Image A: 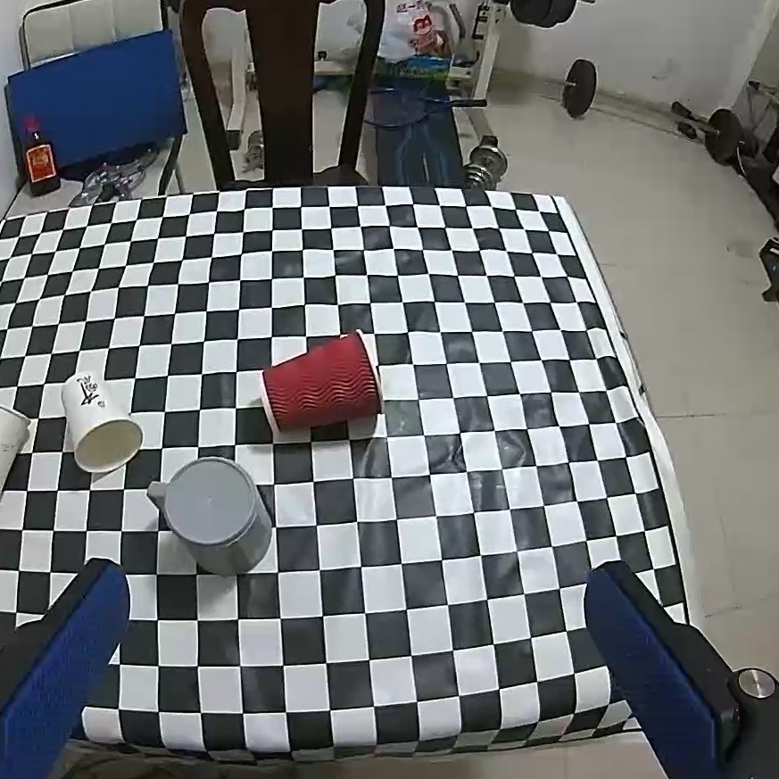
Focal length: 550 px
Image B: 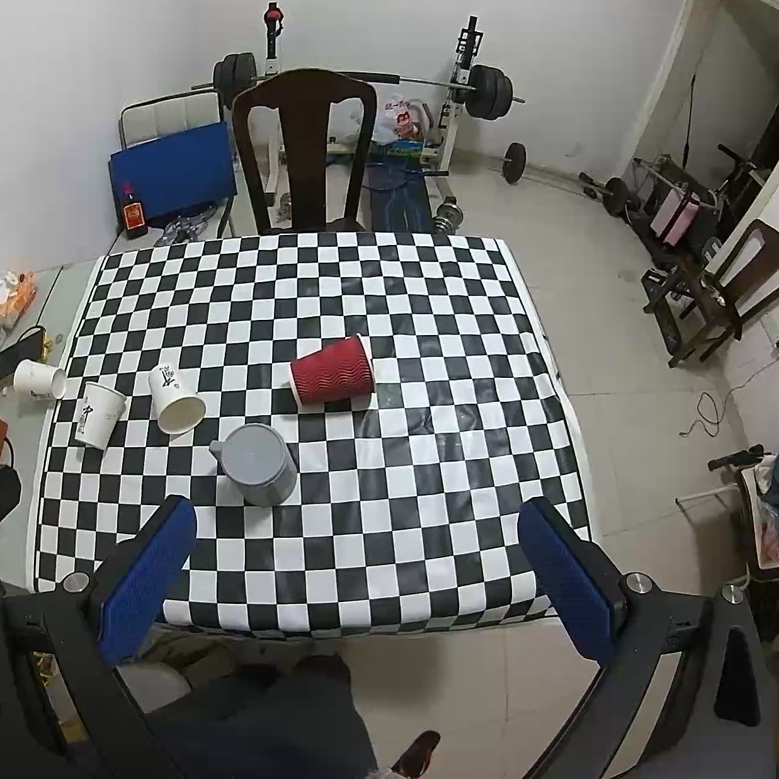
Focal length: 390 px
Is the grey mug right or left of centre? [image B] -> Left.
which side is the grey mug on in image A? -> Left.
